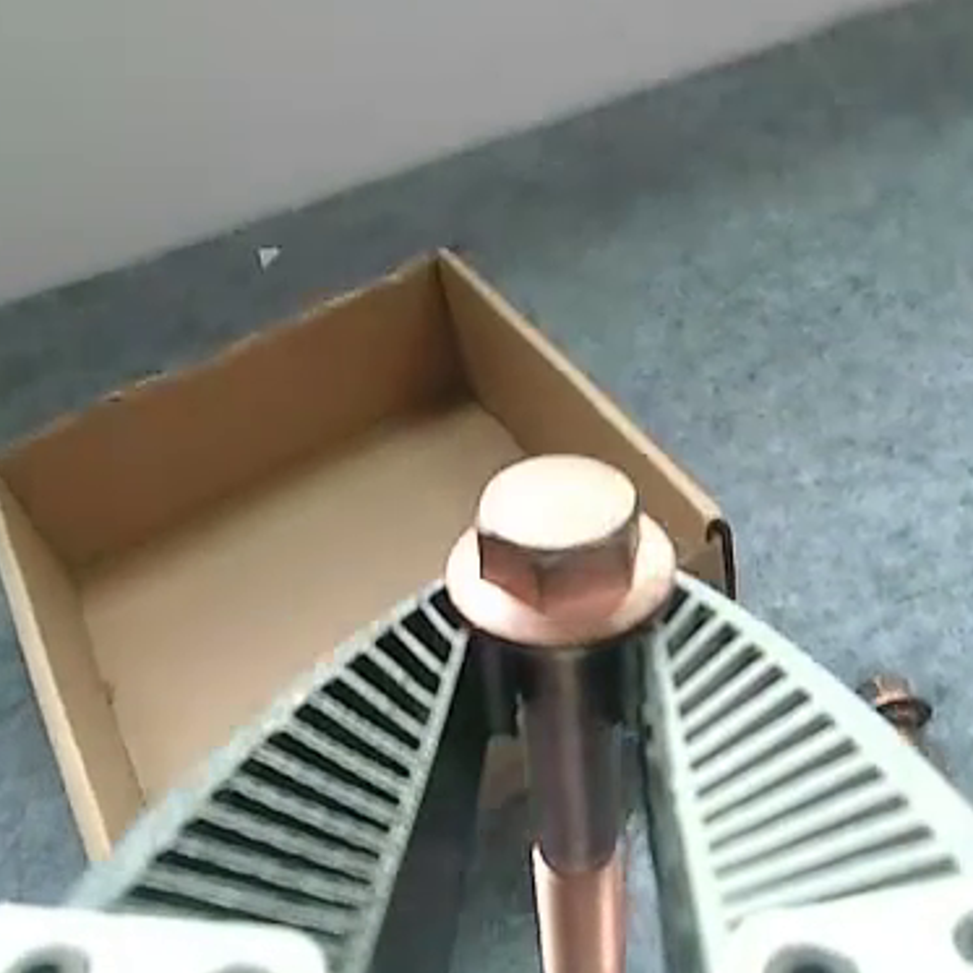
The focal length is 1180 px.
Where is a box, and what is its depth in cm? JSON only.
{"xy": [204, 528], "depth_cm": 36.7}
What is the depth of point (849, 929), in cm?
7.5
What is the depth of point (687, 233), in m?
0.46
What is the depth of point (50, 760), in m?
0.31
